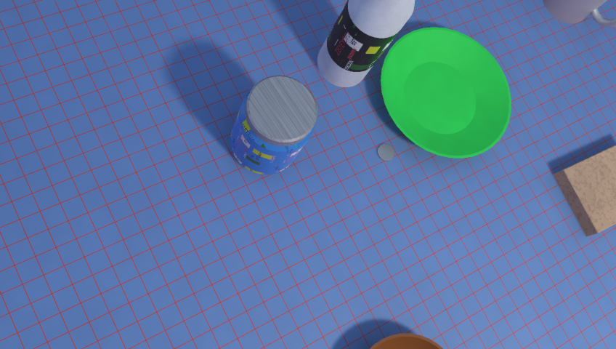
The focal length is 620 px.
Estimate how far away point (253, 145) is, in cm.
58.4
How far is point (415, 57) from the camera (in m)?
0.733
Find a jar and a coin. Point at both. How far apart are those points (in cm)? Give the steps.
Jar: at (273, 124), depth ≈ 56.2 cm
Coin: at (386, 152), depth ≈ 69.3 cm
Offset in the image plane ≈ 12.1 cm
Depth offset = 69.3 - 56.2 = 13.1 cm
Total distance = √(offset in the image plane² + depth offset²) = √(12.1² + 13.1²) = 17.8 cm
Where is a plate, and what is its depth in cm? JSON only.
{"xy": [446, 92], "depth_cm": 73.4}
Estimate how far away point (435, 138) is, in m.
0.707
